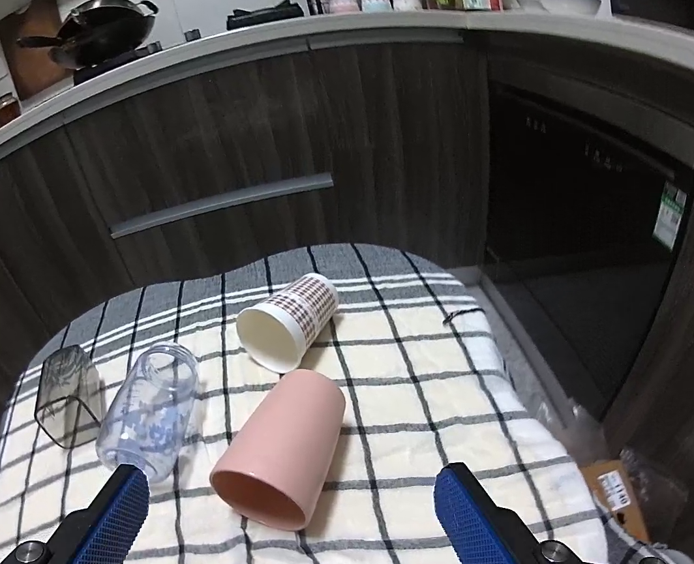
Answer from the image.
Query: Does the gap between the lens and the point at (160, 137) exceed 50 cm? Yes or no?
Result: yes
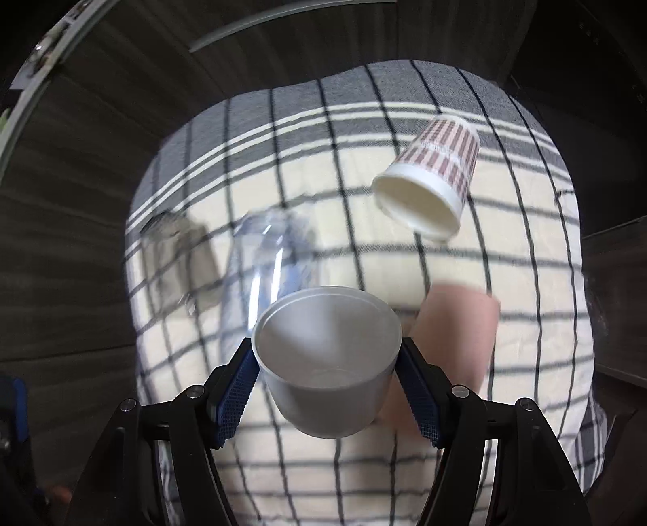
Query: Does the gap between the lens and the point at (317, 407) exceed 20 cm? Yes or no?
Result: no
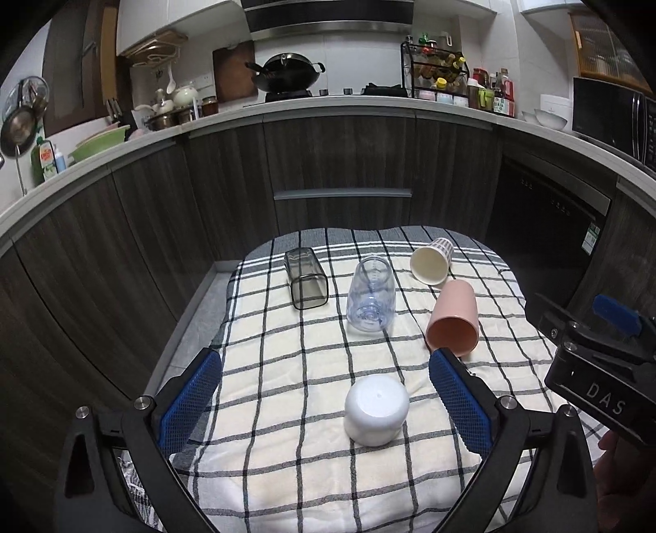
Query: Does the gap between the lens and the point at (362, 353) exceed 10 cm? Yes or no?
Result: yes
